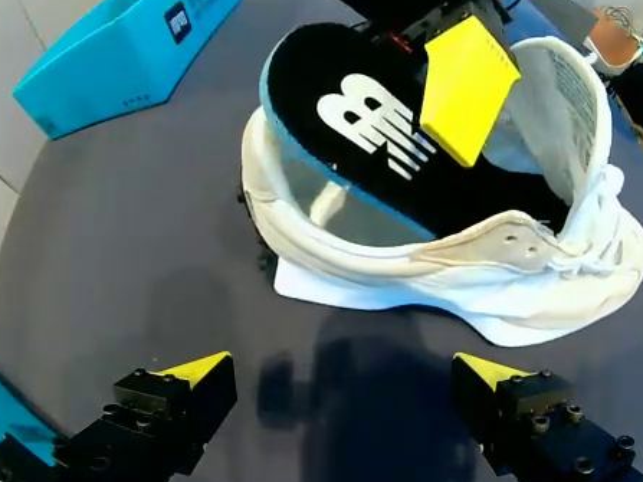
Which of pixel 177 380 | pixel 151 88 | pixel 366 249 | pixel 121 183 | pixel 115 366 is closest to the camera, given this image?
pixel 177 380

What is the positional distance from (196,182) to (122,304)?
0.424 feet

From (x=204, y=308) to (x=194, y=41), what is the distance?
0.40 metres

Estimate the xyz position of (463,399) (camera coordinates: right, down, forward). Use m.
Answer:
(0.051, 0.058, 0.092)

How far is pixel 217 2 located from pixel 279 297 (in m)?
0.52

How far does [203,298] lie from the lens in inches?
8.42

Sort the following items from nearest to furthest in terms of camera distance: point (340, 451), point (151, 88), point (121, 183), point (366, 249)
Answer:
1. point (366, 249)
2. point (340, 451)
3. point (121, 183)
4. point (151, 88)

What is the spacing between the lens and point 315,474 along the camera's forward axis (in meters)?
0.15

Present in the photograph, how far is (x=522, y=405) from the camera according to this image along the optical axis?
0.192 feet

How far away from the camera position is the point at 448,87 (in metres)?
0.07

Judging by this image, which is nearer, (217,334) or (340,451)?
(340,451)

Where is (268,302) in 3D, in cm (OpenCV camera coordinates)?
(-3.7, 4.3, 20.7)

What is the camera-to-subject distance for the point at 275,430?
0.555 ft

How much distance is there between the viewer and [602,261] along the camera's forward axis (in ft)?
0.37

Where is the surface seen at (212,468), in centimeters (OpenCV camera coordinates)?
(-8.0, 15.8, 16.0)

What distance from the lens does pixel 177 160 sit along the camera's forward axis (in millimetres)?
278

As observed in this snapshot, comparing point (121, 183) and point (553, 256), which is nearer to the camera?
point (553, 256)

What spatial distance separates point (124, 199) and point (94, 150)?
0.478 feet

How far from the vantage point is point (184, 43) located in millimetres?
337

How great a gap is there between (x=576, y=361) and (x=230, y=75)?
1.519 ft

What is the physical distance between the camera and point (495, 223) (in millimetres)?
92

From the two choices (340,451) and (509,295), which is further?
(340,451)

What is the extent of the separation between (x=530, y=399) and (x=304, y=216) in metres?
0.11
